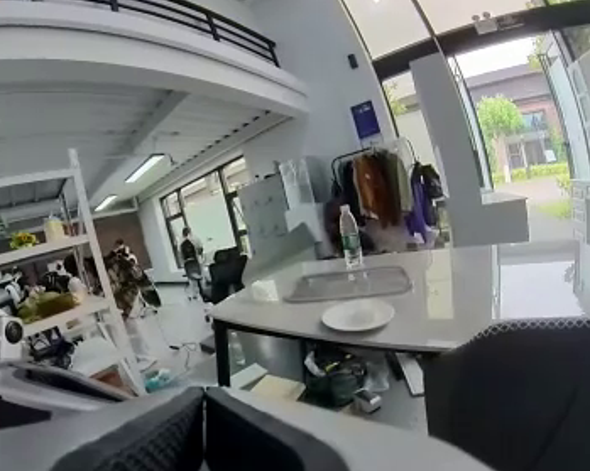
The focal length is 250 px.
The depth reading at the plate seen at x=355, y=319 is 0.56 m.
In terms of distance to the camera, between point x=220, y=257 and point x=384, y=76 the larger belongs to point x=384, y=76.
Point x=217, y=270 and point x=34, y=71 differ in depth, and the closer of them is point x=34, y=71.
